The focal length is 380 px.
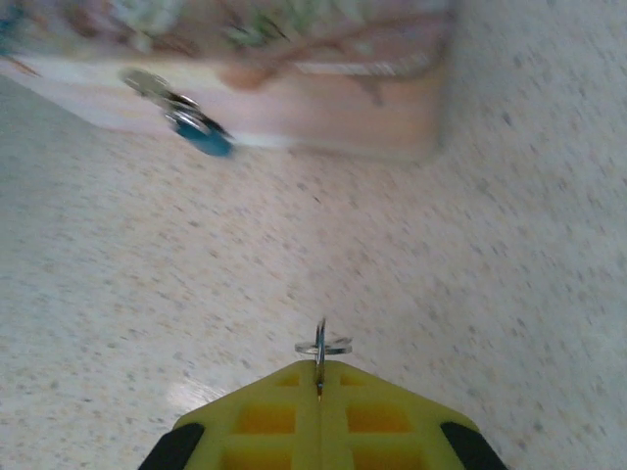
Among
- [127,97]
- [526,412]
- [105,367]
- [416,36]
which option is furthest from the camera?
[105,367]

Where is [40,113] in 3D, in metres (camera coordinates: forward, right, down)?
(0.293, -0.212, -0.097)

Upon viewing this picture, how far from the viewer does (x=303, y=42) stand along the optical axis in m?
0.132

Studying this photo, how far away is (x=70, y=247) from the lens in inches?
10.17

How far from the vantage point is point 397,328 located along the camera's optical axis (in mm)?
187

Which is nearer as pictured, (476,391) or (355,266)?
(476,391)

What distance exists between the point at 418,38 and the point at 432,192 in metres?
0.089

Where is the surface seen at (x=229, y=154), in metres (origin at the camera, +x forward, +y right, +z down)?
(0.231, -0.051, -0.051)

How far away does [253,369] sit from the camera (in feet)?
0.672

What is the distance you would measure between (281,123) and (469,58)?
0.108m

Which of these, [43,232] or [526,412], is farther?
[43,232]

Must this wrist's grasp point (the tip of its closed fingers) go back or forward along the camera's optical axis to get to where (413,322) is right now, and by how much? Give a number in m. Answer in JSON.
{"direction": "forward", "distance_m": 0.093}

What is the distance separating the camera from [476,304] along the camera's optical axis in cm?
17.9

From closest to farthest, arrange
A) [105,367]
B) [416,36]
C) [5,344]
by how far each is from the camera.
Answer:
[416,36] → [105,367] → [5,344]

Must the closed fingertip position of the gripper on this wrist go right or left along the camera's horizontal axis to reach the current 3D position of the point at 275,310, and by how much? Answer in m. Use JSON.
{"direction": "left", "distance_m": 0.023}

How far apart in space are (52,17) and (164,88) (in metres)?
0.067

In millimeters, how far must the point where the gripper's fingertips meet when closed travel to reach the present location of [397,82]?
95

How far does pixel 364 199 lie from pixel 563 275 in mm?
99

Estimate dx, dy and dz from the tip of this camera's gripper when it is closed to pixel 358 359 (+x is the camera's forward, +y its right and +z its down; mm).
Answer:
(97, 20, 25)

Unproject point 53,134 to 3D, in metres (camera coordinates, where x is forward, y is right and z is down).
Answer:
(0.284, -0.196, -0.078)

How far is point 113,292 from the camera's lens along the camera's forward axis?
0.241m

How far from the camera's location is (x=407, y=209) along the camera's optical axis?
0.197 m

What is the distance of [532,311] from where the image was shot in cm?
17.2

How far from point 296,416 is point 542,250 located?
0.155 metres

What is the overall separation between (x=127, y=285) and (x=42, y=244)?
8.3cm

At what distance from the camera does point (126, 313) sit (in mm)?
235

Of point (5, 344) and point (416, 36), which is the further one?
point (5, 344)
